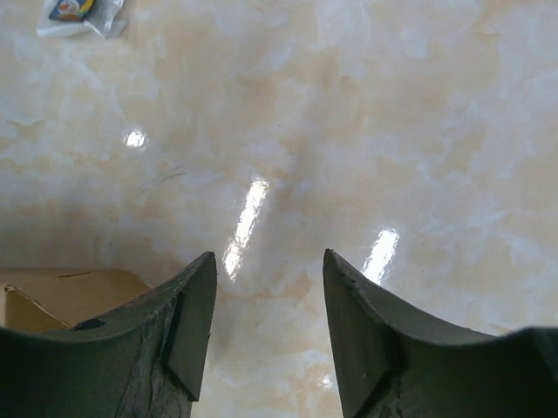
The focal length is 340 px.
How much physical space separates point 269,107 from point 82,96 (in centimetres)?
12.6

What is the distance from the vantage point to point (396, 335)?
2.52 inches

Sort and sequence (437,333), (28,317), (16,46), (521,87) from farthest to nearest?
(16,46), (521,87), (28,317), (437,333)

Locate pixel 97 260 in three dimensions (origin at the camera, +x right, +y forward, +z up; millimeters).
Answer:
(-127, 236, -34)

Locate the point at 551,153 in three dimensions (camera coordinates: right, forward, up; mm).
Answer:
(165, 204, 35)

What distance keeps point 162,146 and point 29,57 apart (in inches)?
4.31

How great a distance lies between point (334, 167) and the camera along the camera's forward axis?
216 mm

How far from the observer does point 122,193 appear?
0.230 meters

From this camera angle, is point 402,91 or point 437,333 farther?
point 402,91

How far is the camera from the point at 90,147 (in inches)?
9.01

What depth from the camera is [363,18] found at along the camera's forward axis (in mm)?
206

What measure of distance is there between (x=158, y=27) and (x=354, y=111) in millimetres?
136

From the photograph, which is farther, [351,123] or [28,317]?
[351,123]

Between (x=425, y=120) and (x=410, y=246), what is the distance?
0.258ft

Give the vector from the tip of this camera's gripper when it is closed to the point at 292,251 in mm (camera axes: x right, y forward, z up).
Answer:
(13, 75, -6)

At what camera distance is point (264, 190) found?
221mm

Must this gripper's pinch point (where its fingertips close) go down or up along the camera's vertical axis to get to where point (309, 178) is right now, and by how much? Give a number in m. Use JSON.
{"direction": "up", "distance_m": 0.041}

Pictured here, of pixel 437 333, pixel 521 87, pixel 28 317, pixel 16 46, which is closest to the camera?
pixel 437 333

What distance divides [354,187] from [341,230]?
0.093 ft

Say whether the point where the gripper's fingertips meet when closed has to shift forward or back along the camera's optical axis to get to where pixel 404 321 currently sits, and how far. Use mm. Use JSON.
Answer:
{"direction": "back", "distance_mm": 72}

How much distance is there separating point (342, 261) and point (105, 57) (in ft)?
0.673

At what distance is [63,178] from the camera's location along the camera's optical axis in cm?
23.3

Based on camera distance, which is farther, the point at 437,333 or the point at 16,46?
the point at 16,46

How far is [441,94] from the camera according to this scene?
206 mm

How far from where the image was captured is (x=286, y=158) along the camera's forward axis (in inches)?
8.59

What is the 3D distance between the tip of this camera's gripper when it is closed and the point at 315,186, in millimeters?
83

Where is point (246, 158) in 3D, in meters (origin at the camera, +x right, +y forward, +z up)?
(-0.021, 0.220, 0.035)
